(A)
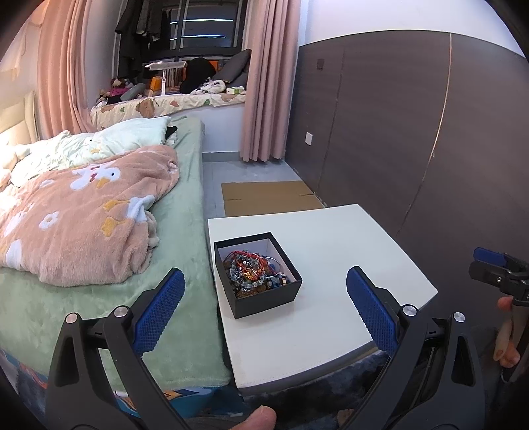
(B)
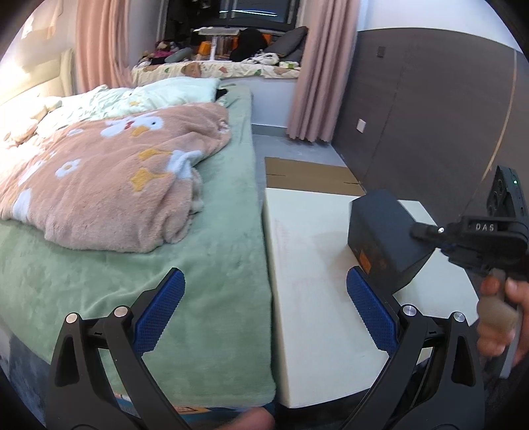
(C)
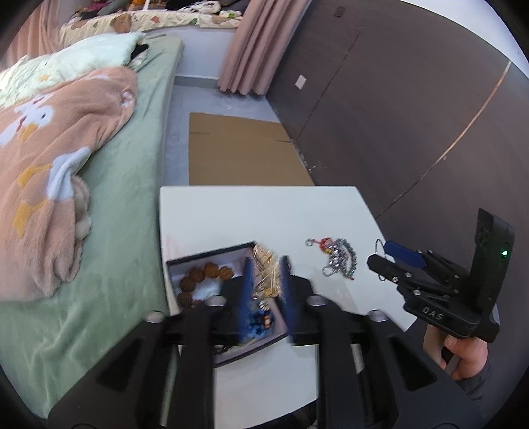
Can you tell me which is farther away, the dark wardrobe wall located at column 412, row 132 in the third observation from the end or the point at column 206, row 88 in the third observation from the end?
point at column 206, row 88 in the third observation from the end

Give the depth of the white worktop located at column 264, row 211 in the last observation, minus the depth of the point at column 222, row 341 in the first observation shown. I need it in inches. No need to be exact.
3

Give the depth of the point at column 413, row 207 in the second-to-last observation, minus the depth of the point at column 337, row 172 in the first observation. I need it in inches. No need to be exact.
-31

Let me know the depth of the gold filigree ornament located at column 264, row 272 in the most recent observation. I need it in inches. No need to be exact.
5

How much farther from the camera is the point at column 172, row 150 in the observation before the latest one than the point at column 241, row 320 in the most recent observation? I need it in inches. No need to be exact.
11

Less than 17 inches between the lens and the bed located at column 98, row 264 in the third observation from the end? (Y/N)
Y

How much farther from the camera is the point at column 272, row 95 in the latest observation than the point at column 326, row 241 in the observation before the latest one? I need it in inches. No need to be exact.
48

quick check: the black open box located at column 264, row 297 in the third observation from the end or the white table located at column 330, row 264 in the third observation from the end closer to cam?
black open box

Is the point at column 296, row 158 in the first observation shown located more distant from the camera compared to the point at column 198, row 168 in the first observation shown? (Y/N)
Y

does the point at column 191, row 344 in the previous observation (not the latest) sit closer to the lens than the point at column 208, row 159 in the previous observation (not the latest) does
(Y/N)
Y

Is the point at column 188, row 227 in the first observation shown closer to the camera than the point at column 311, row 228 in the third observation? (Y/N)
N

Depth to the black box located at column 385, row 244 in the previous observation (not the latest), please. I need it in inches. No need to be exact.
7

